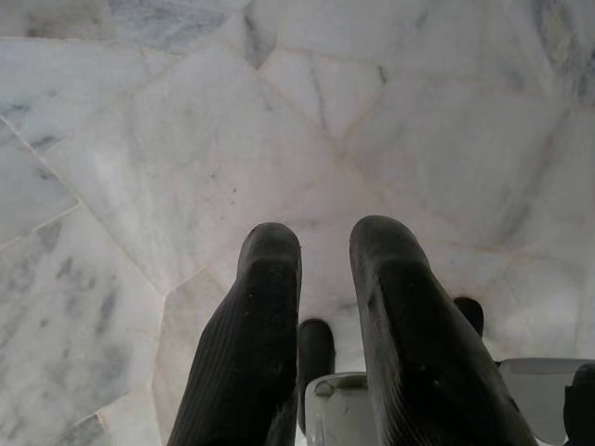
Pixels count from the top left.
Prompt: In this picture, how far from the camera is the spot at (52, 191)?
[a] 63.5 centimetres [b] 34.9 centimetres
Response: [a] 63.5 centimetres

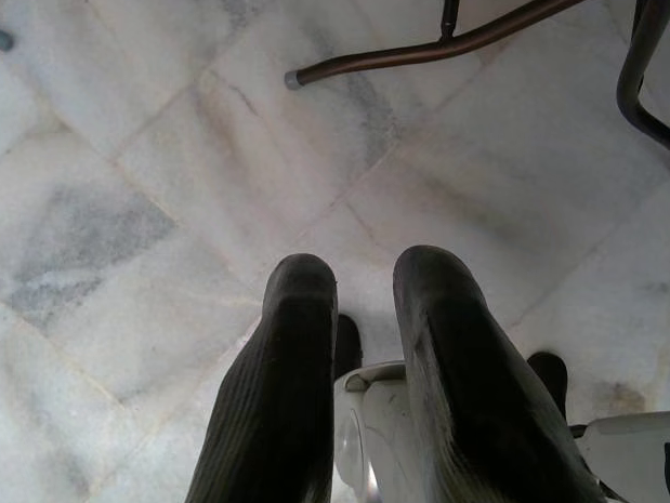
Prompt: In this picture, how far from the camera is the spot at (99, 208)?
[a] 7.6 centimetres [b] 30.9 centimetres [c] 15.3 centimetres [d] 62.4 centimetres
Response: [d] 62.4 centimetres

